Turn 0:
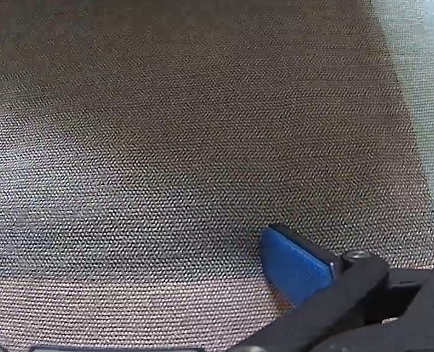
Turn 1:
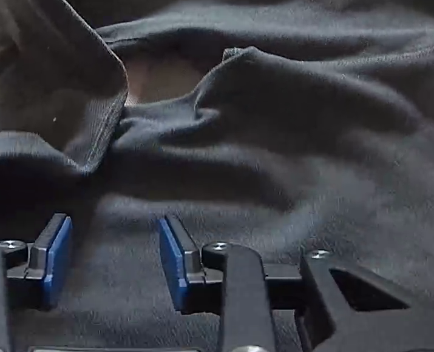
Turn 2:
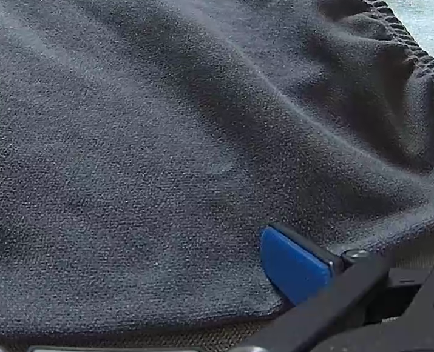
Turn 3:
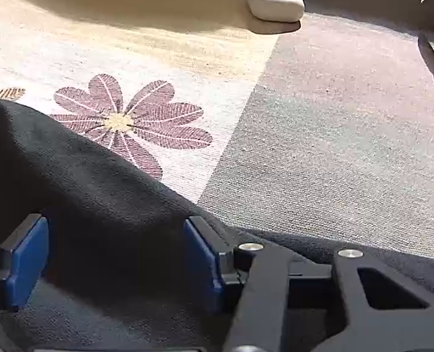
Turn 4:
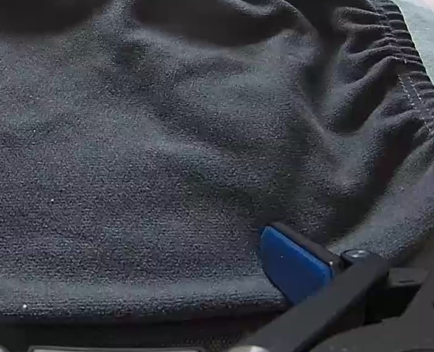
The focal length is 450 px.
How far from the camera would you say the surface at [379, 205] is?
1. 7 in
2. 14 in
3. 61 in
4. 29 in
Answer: 1
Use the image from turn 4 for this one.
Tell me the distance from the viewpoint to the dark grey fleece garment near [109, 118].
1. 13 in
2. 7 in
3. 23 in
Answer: 2
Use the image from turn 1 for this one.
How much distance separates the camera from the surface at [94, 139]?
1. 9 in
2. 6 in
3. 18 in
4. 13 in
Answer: 1
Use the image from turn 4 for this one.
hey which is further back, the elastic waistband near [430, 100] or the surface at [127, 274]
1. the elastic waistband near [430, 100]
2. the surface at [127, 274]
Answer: 1
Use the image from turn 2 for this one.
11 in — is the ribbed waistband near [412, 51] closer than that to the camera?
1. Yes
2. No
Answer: 1
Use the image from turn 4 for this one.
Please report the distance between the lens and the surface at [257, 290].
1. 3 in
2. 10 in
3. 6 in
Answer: 3
